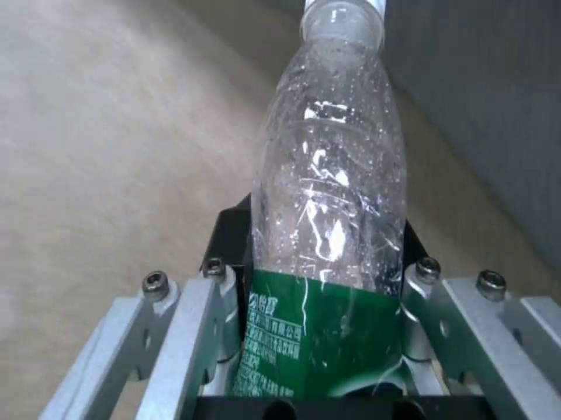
From this vantage point, how far off is the surface at (435, 80), in cm?
33.6

From this vantage point, how far off is the surface at (530, 38), in cm?
24.4

From this vantage point, how far off is the surface at (198, 191), in cm?
32.1

From this vantage point, how far off is the surface at (89, 187), in cm?
32.9

From this vantage point, how far off is the surface at (76, 331), in cm?
25.5

From this vantage point, how far off is the surface at (523, 213), in cm?
28.2

